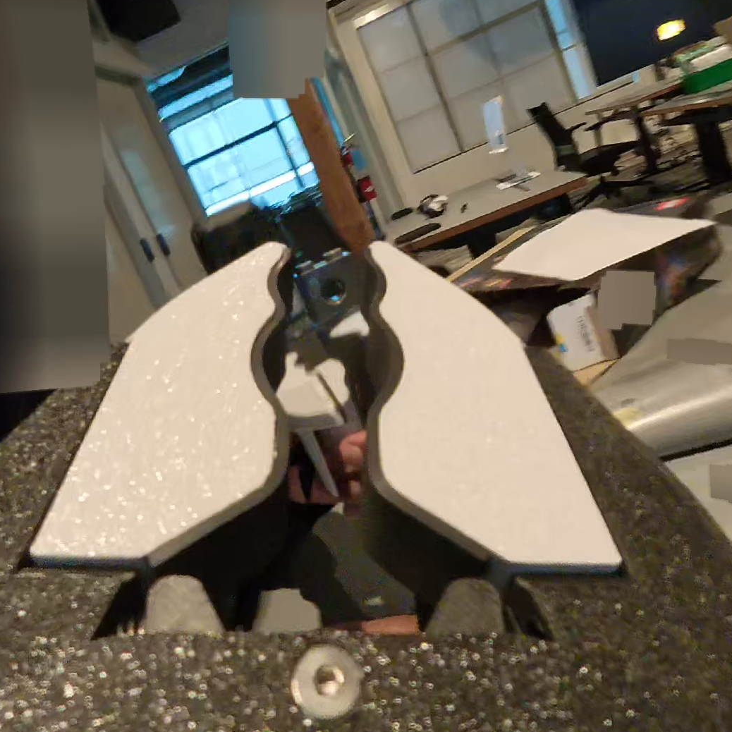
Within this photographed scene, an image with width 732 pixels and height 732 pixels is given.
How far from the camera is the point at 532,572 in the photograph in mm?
68

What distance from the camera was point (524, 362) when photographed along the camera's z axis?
0.09 m

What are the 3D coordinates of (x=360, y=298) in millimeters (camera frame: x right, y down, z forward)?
(-2, -17, 136)

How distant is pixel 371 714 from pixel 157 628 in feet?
0.07

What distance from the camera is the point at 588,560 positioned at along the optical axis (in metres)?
0.07

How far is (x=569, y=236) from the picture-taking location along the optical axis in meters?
0.64

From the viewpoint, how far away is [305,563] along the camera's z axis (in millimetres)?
439

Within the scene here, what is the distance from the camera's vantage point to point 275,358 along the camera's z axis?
0.10 metres

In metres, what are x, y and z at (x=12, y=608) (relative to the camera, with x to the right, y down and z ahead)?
(-0.036, 0.024, 0.059)

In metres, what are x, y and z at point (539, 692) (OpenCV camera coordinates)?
(0.015, 0.028, 0.055)

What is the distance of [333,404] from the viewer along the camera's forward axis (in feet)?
0.70

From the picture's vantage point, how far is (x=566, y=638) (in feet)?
0.20

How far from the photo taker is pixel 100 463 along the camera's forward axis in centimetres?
7.3
